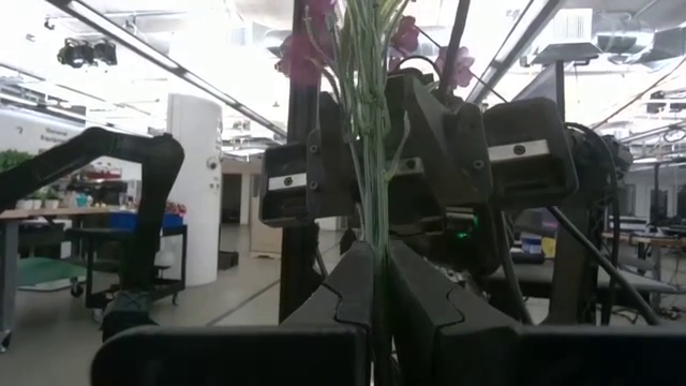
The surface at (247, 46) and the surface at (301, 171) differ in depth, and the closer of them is the surface at (301, 171).
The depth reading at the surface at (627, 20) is 3.28 m.
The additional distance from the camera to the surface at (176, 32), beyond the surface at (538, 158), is 3.53 m.
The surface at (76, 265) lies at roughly 3.41 m from the camera.
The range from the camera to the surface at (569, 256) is 0.44 m.
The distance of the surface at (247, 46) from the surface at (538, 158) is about 4.04 m.
